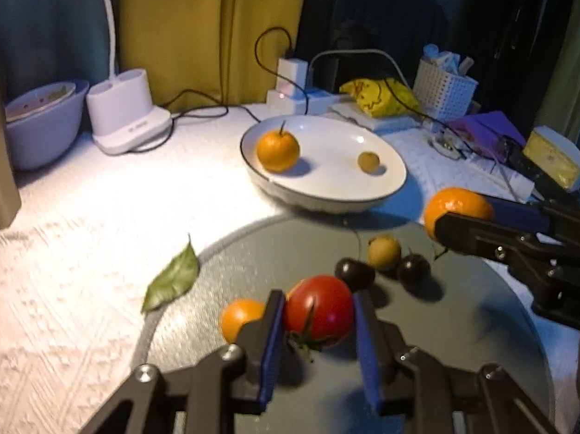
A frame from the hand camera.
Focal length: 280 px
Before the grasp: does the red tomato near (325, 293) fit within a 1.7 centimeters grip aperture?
nope

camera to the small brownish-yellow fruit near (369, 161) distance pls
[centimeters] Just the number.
30.2

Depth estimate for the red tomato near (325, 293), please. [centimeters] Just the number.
11.0

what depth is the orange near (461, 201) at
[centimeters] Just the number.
13.8

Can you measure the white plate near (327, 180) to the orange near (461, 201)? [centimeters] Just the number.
16.8

